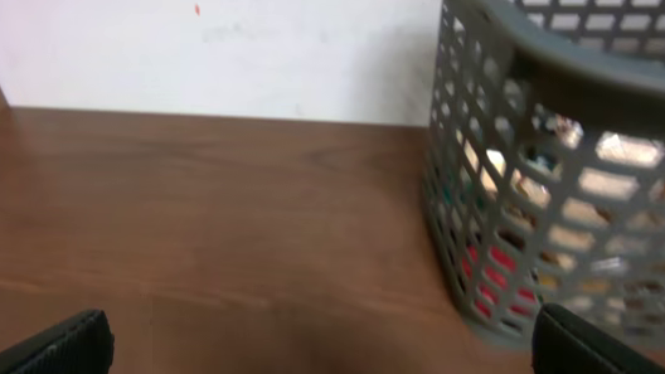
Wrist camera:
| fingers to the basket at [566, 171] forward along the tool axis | 5.1 in |
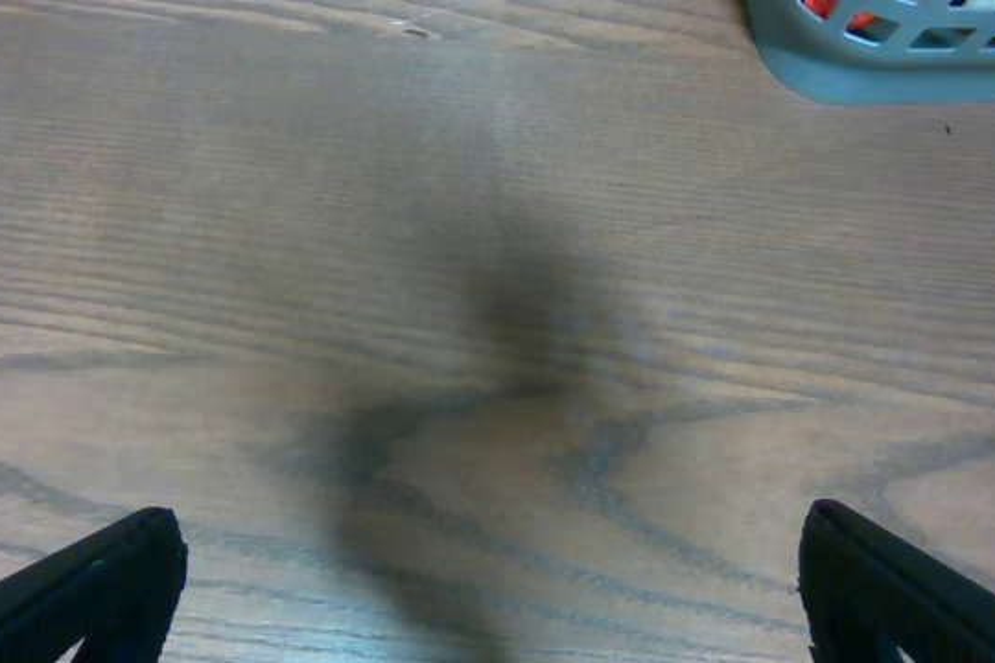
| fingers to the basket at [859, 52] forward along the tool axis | 9.0 in |
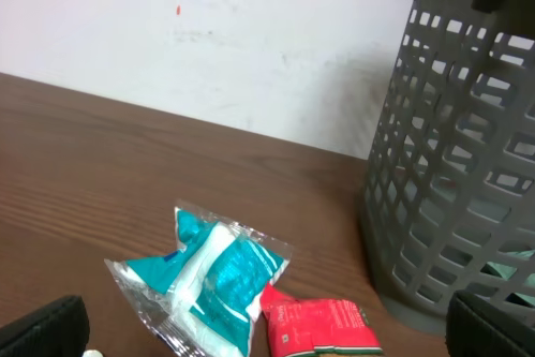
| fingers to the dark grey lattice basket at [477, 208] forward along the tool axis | 5.3 in |
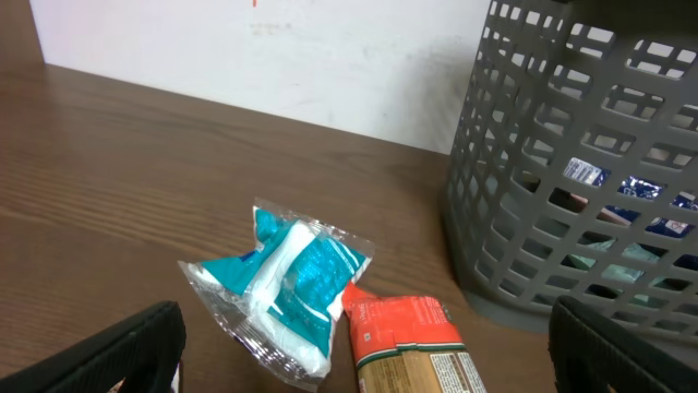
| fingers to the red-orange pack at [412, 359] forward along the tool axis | 3.6 in |
